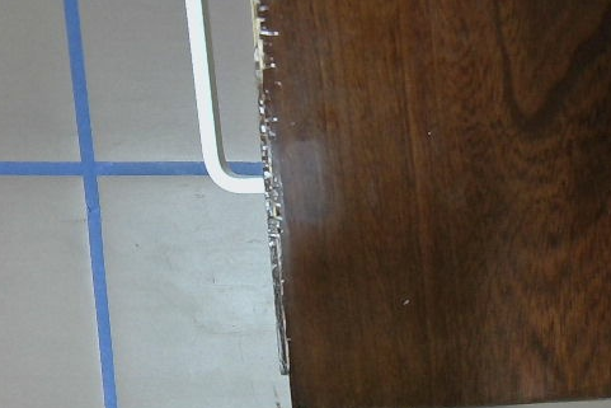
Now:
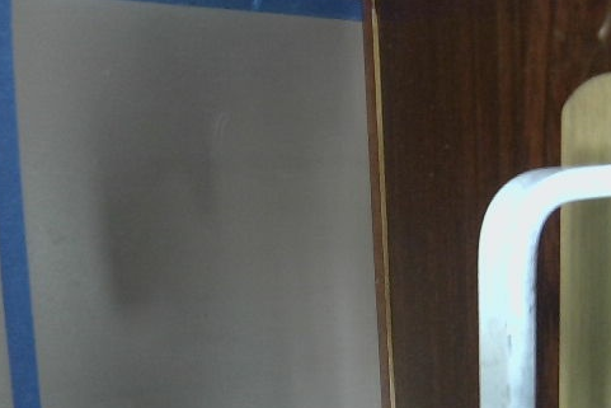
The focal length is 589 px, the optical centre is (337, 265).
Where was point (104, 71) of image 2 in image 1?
out of view
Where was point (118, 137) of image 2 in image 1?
out of view
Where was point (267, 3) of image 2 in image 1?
out of view
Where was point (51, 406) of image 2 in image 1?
[90, 70]
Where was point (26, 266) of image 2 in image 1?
out of view
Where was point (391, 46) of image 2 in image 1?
out of view
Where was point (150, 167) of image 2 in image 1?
out of view
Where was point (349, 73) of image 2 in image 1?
out of view
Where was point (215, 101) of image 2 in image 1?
out of view
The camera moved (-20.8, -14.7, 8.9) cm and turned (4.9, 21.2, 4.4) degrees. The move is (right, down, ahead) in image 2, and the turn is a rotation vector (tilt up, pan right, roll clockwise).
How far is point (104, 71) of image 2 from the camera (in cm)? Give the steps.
In image 1: out of view, so can't triangulate
Estimated depth ~ 23.8 cm
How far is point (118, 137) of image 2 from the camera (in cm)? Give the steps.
In image 1: out of view, so can't triangulate
Estimated depth ~ 24.4 cm
